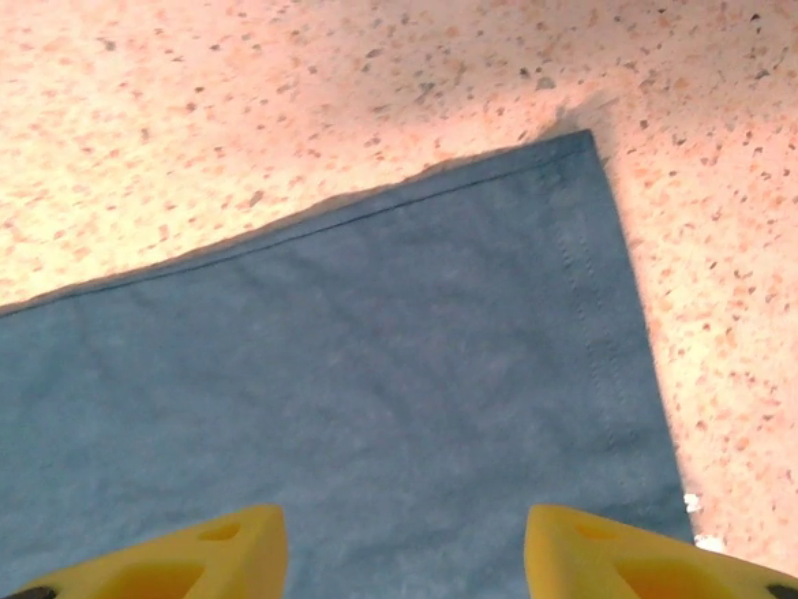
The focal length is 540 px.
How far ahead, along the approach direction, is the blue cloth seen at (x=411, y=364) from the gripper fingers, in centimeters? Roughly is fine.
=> 9
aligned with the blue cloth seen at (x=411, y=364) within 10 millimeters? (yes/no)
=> No.
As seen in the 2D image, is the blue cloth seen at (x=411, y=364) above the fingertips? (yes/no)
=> Yes.
